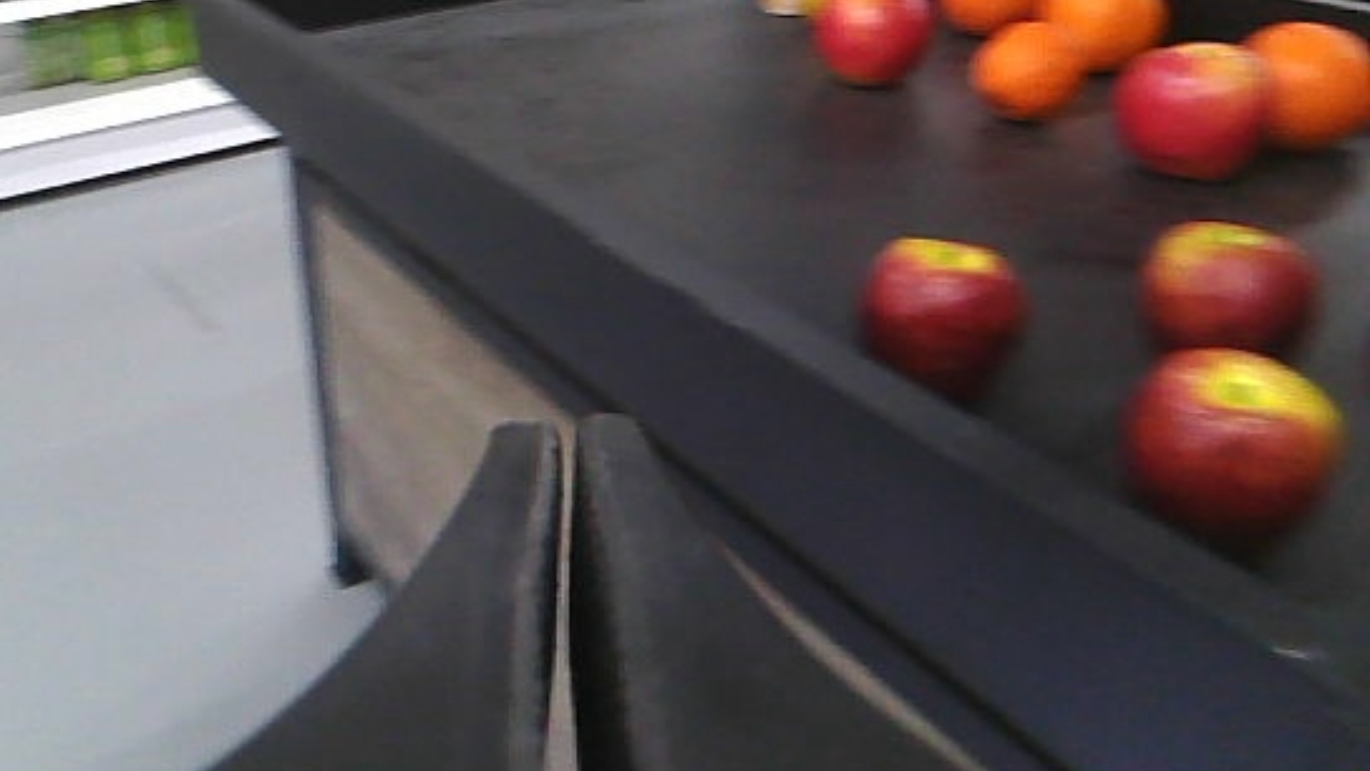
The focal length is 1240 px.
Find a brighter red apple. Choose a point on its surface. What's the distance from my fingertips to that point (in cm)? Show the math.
Where the fingertips would meet: at (560, 512), depth ≈ 12.0 cm
Brighter red apple: at (1194, 99), depth ≈ 81.6 cm
Ahead = object depth − fingertip depth = 81.6 − 12.0 = 69.6 cm
Right of the fingertips ≈ 41.4 cm
Down from the fingertips ≈ -9.7 cm
Distance = √(ahead² + right² + down²) = √(69.6² + 41.4² + (-9.7)²) = 81.6 cm
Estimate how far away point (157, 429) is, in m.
1.906
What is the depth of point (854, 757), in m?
0.067
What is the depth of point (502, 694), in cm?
7.7
